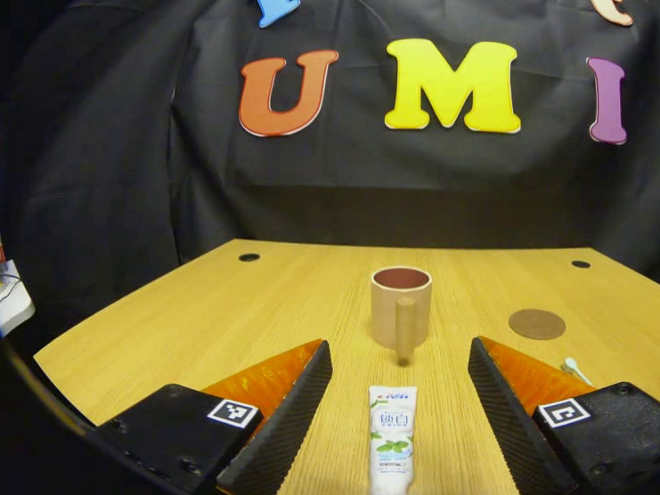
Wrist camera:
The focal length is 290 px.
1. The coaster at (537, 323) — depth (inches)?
11.2 inches.
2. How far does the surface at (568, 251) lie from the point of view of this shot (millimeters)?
516 millimeters.
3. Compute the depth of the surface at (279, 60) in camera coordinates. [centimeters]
63.2 centimeters.
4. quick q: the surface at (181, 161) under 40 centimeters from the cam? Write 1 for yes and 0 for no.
0
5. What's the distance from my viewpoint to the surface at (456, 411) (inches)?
7.6 inches.
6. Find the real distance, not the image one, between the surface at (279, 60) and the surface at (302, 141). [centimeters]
30.0 centimeters.
